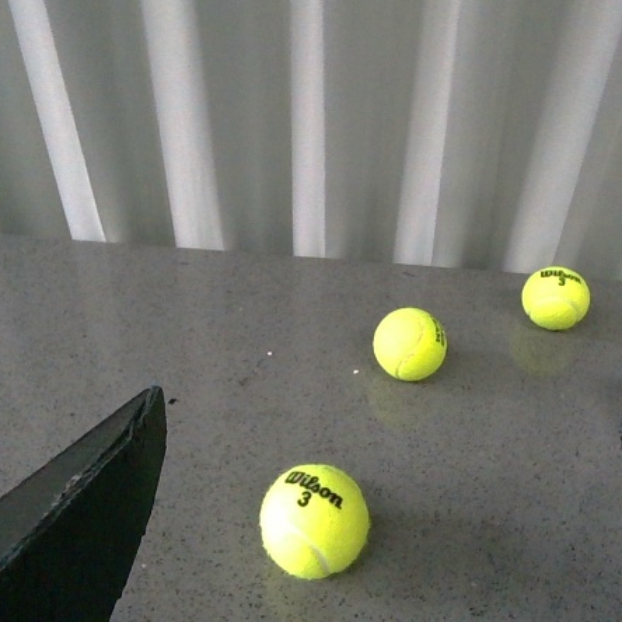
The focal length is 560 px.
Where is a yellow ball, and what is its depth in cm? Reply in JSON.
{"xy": [315, 517], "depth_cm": 32.1}
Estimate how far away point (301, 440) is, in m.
0.45
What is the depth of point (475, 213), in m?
0.68
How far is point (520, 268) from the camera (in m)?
0.71
